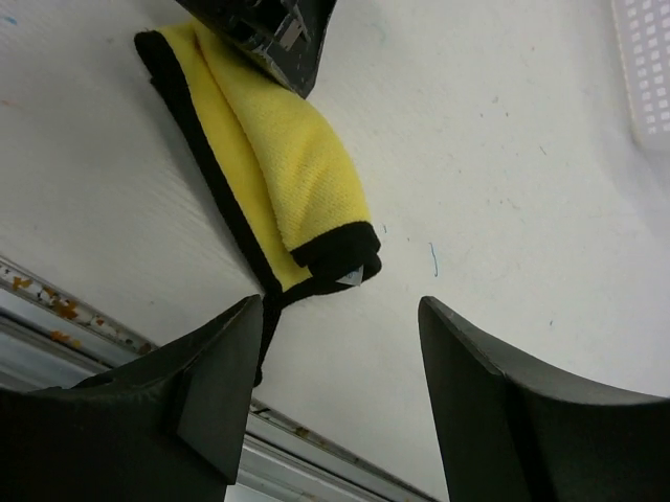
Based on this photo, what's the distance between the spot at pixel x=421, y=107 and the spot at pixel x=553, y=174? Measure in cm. 14.1 centimetres
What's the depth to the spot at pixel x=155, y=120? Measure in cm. 20.2 centimetres
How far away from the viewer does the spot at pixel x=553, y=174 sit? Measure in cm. 33.9 centimetres
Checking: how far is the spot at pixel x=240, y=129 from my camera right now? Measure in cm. 20.4 centimetres
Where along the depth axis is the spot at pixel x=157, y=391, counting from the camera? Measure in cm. 6.8 centimetres
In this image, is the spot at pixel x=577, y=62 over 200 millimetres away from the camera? yes
